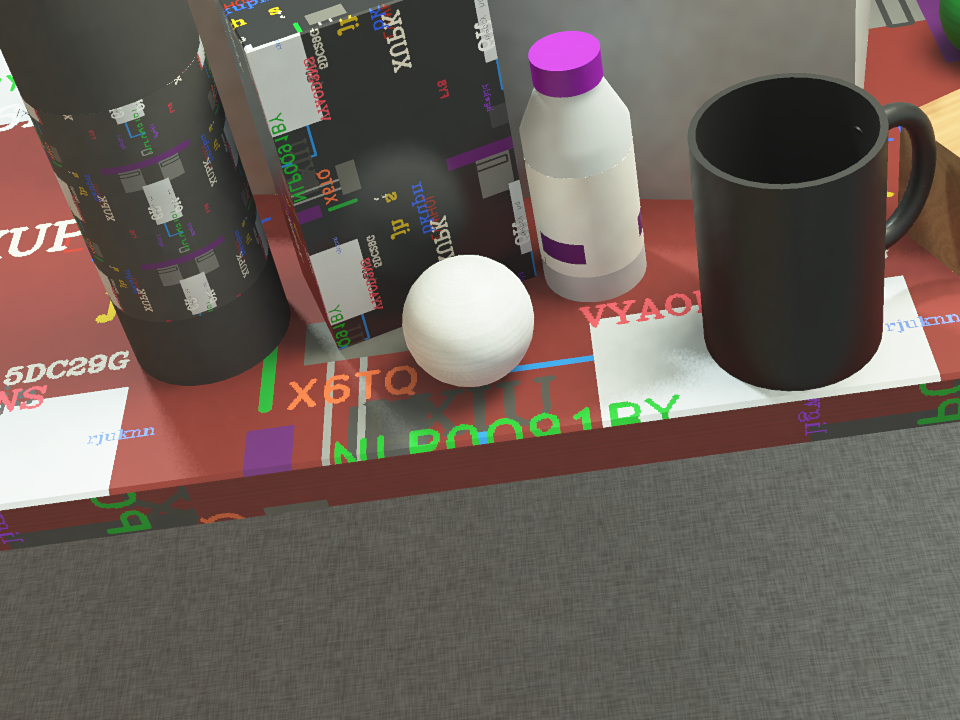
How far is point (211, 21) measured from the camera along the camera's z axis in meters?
0.717

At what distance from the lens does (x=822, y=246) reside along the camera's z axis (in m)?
0.572

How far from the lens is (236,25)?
0.596 m

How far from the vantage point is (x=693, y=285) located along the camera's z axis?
682mm

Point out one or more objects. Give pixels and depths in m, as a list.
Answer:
- mug [798, 239]: 0.568 m

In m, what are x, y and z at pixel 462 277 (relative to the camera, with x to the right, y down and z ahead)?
(-0.007, -0.034, 0.624)

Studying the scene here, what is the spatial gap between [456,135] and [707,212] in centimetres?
11.9

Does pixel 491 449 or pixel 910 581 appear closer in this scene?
pixel 491 449

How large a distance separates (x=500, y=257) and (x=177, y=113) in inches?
6.52

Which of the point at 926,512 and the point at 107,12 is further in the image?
the point at 926,512

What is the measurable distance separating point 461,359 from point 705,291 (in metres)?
0.105

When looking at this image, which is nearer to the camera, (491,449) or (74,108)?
(74,108)

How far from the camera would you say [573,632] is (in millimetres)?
1582

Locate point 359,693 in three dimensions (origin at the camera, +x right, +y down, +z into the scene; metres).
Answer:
(-0.126, 0.349, 1.570)

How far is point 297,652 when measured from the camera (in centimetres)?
162.2

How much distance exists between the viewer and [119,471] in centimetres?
65.5

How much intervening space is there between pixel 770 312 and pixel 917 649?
3.301 feet

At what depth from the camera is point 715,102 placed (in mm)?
600
